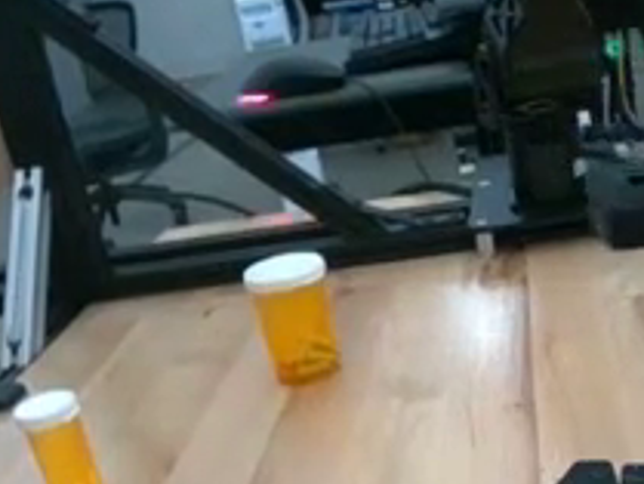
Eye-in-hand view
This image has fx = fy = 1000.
- Looking at this photo, would you say the spot at pixel column 294, row 109 is nearer to the camera than the spot at pixel column 164, row 454?
- nope
- Distance between the spot at pixel column 164, row 426 and the spot at pixel column 294, row 109 please
- They're about 0.628 meters apart.
- Guess how far the spot at pixel column 315, row 269 is from the lens.
- 0.581 meters.
